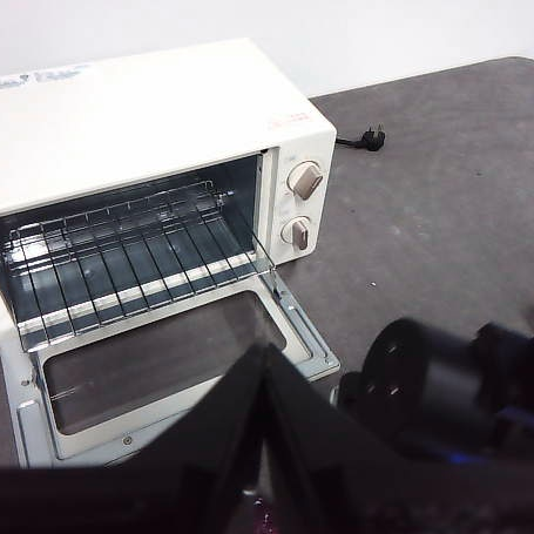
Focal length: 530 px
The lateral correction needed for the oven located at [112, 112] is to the left.
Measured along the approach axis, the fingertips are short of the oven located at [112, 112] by 42 cm.
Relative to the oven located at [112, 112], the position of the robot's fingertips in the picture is lower.
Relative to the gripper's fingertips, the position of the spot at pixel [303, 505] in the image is lower.
